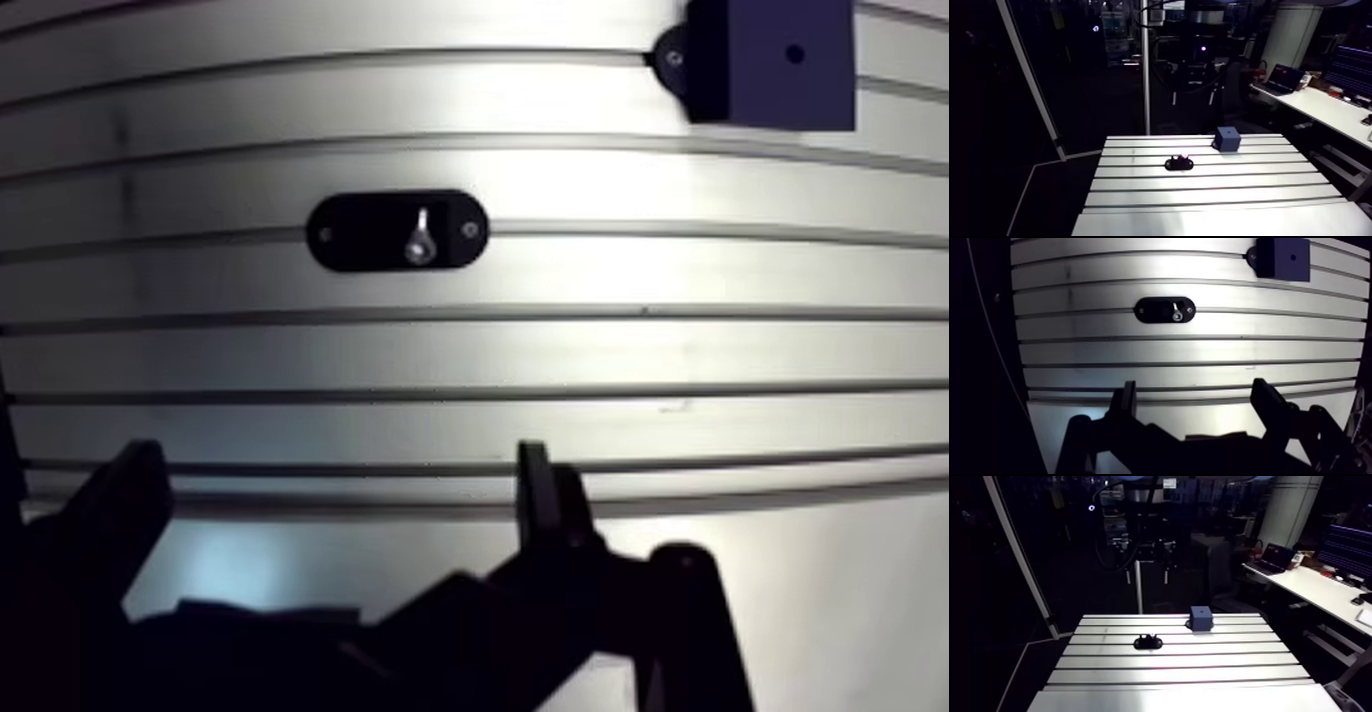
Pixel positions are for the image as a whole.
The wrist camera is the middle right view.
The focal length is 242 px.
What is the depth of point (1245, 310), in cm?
41.7
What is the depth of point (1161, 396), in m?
0.46
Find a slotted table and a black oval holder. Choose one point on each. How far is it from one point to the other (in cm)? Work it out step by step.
Slotted table: pixel (1138, 370), depth ≈ 44.5 cm
Black oval holder: pixel (1155, 310), depth ≈ 39.7 cm
Offset in the image plane ≈ 10.7 cm
Depth offset = 44.5 − 39.7 = 4.8 cm
Straight-line distance = √(offset in the image plane² + depth offset²) = √(10.7² + 4.8²) = 11.7 cm
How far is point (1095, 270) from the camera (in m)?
0.39
